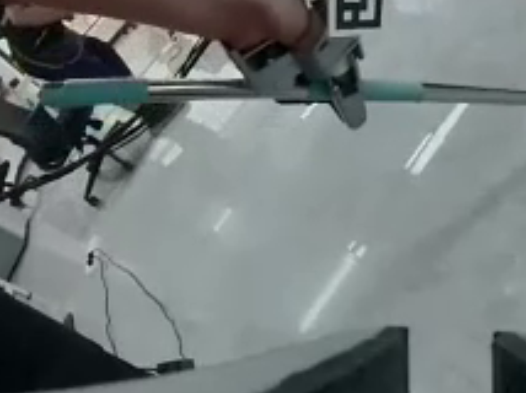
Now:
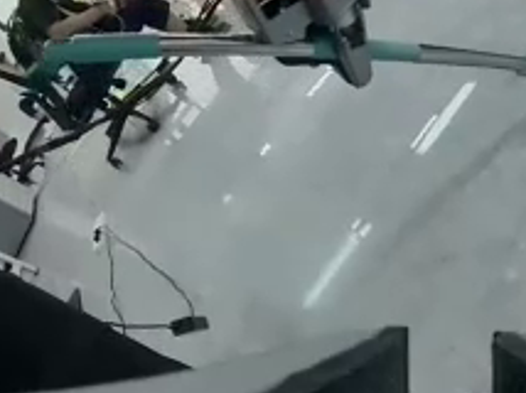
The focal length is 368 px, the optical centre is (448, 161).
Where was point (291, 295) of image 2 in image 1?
[287, 319]
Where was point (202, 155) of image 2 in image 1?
[196, 181]
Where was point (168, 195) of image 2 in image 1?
[162, 219]
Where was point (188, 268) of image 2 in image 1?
[181, 294]
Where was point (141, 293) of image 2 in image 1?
[134, 322]
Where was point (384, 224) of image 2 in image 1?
[380, 245]
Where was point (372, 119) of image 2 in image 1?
[365, 142]
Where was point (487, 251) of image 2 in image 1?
[485, 269]
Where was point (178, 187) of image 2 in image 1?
[172, 211]
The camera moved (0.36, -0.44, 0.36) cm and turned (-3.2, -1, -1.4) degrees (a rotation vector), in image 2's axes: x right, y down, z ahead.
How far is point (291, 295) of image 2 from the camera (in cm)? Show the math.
Same point in image 1: (287, 319)
Lens distortion: too large to triangulate
Depth ~ 88.0 cm
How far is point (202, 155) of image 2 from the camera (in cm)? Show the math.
Same point in image 1: (196, 181)
Lens distortion: too large to triangulate
Depth ~ 131.2 cm
